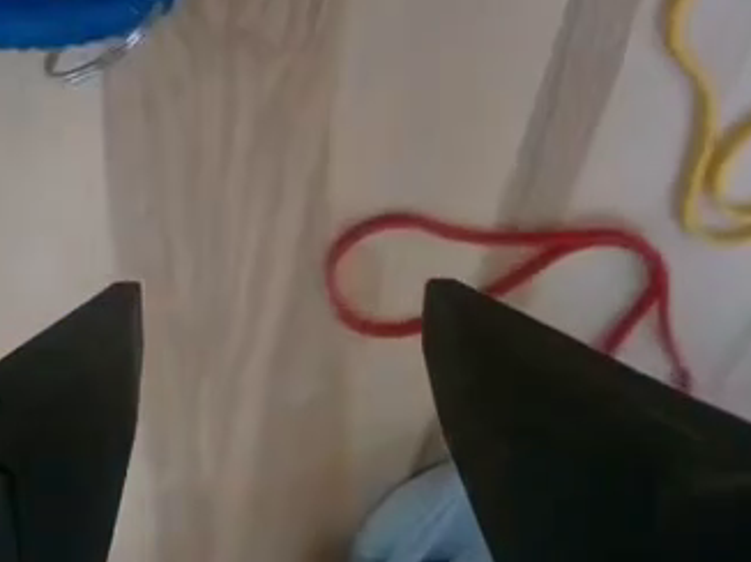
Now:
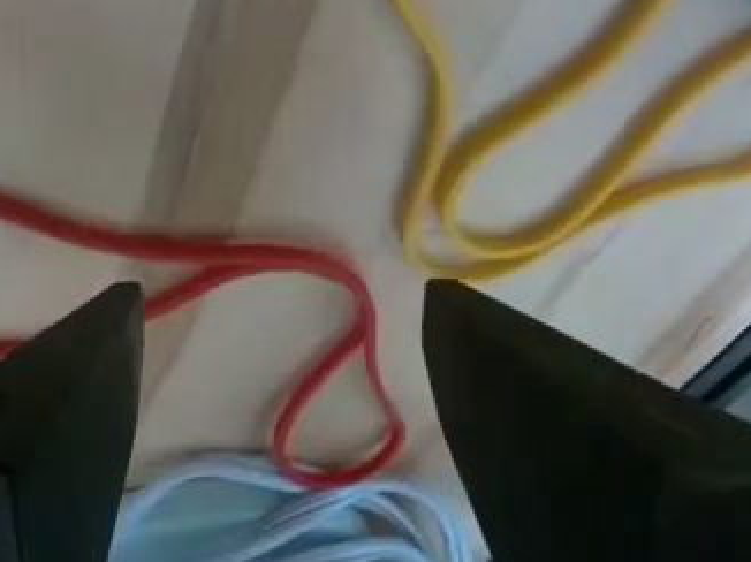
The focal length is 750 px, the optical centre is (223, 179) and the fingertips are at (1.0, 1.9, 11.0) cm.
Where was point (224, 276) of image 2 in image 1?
[556, 255]
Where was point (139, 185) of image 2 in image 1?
[498, 196]
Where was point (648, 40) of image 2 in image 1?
out of view
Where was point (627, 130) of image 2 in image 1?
out of view
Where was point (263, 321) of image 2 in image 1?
[581, 288]
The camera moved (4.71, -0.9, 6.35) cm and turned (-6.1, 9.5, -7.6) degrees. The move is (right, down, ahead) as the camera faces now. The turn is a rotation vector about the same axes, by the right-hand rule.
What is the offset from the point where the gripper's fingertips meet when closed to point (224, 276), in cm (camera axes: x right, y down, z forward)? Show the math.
Match in image 1: (556, 255)
Lens distortion: small
Without the rotation = (556, 255) rotated by (6.1, -9.5, 7.6) degrees = (408, 206)
Disparity in x = 408 - 224 = 184 px
Pixels from centre = 408 - 223 = 185 px
Depth = (focal length · move right - pixels from centre · move ahead) / disparity = (750 · 4.71 - 185 · 6.35) / 184 = (3532.5 - 1174.75) / 184 = 2357.75 / 184 = 12.8 cm
Right of the camera = (x - centre x) · depth / focal length = (224 - 223) · 12.8 / 750 = 0.0 cm
Down from the camera = (y - centre y) · depth / focal length = (276 - 179) · 12.8 / 750 = 1.7 cm
Offset = (right, down, depth) - fingertips = (0.0, 1.7, 12.8) - (1.0, 1.9, 11.0) = (-1.0, -0.2, 1.8) cm
Between the fingers? no
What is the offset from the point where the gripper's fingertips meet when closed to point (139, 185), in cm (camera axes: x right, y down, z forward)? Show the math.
Match in image 1: (498, 196)
Lens distortion: small
Without the rotation = (498, 196) rotated by (6.1, -9.5, 7.6) degrees = (365, 144)
Disparity in x = 365 - 139 = 226 px
Pixels from centre = 365 - 223 = 142 px
Depth = (focal length · move right - pixels from centre · move ahead) / disparity = (750 · 4.71 - 142 · 6.35) / 226 = (3532.5 - 901.7) / 226 = 2630.8 / 226 = 11.6 cm
Right of the camera = (x - centre x) · depth / focal length = (139 - 223) · 11.6 / 750 = -1.3 cm
Down from the camera = (y - centre y) · depth / focal length = (185 - 179) · 11.6 / 750 = 0.1 cm
Offset = (right, down, depth) - fingertips = (-1.3, 0.1, 11.6) - (1.0, 1.9, 11.0) = (-2.3, -1.8, 0.6) cm
Between the fingers? maybe
